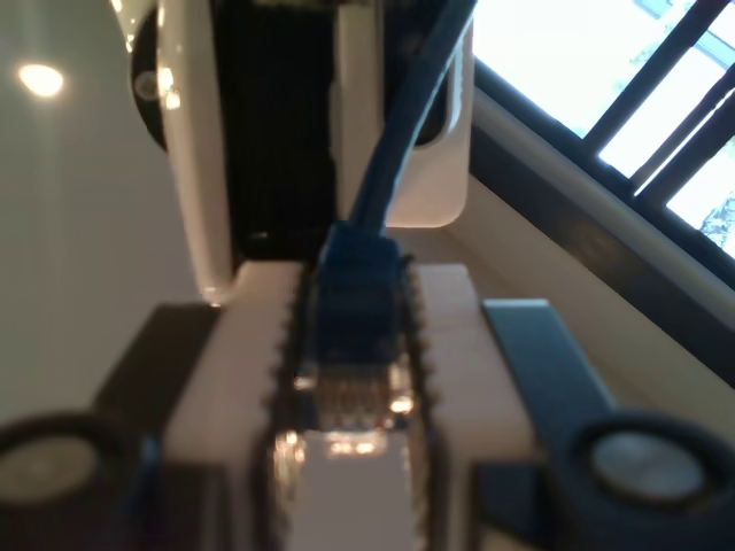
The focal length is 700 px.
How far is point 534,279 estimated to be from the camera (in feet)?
8.294

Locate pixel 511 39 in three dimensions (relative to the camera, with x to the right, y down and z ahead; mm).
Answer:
(499, -816, 2391)

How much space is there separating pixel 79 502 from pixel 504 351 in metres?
0.054

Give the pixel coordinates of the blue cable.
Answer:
(356,287)

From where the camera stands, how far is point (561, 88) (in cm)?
237.9

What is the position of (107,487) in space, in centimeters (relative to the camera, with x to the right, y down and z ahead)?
(-2.4, 1.9, 6.6)

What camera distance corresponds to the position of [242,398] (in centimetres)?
8.3

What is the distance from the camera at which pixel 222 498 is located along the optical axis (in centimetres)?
7.3

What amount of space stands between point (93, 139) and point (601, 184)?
164.2cm

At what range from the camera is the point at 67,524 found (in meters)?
0.063

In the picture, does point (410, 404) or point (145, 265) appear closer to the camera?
point (410, 404)

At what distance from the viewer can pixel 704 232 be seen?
240.7 centimetres

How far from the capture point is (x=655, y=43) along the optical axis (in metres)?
2.274

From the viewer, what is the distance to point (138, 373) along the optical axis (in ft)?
0.282

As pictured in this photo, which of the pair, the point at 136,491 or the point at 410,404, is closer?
the point at 136,491

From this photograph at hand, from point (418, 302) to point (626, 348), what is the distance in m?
2.572

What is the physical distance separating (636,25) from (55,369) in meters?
2.040
